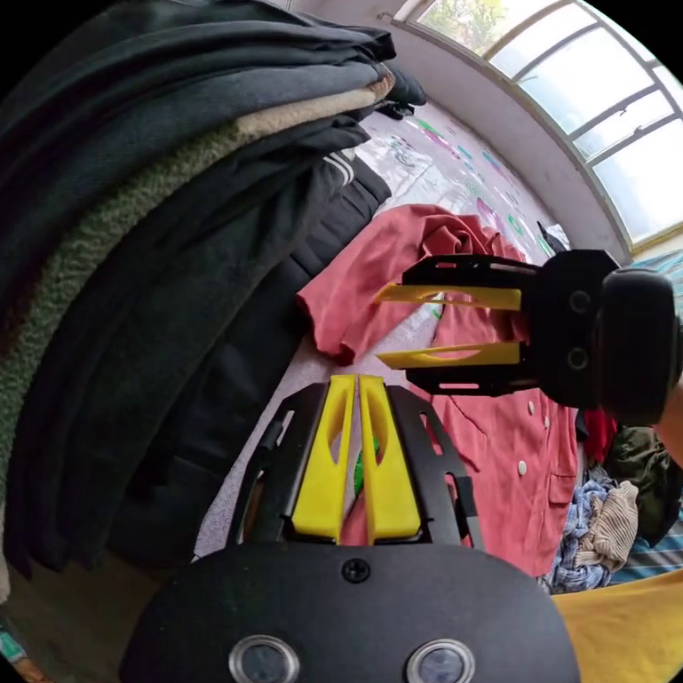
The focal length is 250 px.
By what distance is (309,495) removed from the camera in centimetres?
6.3

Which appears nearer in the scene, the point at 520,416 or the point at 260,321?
the point at 260,321

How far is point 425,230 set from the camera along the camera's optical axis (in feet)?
1.30

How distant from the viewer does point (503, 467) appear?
326 millimetres

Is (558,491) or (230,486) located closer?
(230,486)

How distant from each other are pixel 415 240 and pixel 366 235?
99 millimetres

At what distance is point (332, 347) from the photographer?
0.27m

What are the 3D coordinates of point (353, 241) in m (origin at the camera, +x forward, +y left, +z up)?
(0.320, -0.016, 0.133)

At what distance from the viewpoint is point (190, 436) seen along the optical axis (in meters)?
0.17

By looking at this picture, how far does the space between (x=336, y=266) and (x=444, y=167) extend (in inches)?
27.30

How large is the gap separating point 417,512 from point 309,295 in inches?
9.11

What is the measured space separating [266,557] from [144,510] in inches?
6.65

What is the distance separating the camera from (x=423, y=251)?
39.1 centimetres

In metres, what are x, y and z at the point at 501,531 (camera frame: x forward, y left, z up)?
(0.276, -0.267, -0.301)

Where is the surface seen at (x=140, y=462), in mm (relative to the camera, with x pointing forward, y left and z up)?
(129, 145, -79)

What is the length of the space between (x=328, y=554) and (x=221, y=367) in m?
0.19

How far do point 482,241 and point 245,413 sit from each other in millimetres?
540

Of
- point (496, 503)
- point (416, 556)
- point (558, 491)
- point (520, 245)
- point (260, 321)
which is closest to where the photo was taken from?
point (416, 556)

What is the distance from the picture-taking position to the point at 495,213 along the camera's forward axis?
0.72 meters

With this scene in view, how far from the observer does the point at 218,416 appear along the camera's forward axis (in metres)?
0.19

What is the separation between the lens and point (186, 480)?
15.9 cm

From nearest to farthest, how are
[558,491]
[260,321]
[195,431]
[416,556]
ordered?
[416,556] < [195,431] < [260,321] < [558,491]

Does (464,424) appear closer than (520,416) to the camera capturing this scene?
Yes
